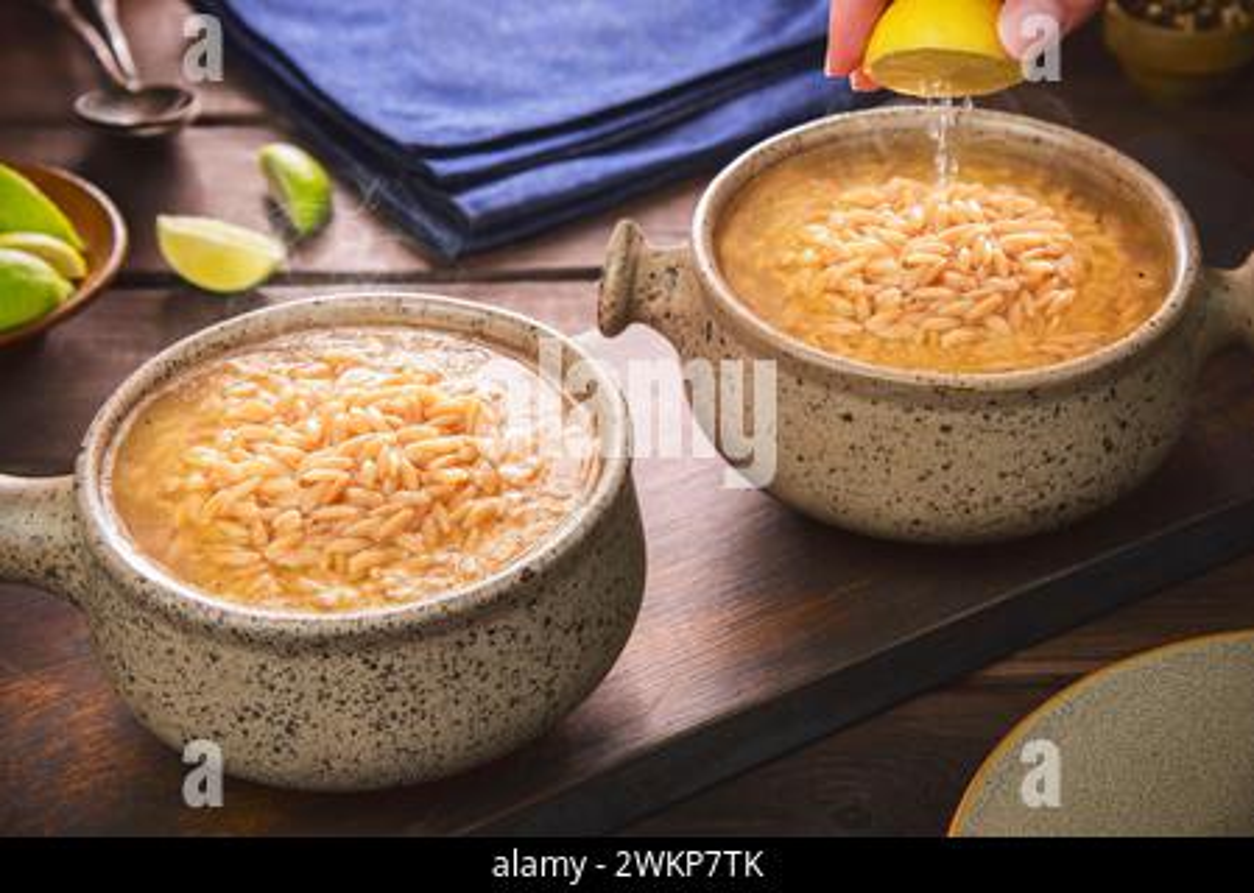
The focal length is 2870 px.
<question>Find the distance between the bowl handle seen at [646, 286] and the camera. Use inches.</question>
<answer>Approx. 29.7in.</answer>
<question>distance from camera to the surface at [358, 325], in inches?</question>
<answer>Approx. 28.8in.</answer>
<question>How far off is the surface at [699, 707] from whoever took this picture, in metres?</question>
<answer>Approx. 0.714m.</answer>
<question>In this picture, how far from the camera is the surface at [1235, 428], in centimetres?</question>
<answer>Approx. 80.4cm.</answer>
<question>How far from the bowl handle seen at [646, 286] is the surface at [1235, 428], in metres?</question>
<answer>Approx. 0.177m.</answer>
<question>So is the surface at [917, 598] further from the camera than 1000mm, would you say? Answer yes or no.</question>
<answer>No.</answer>
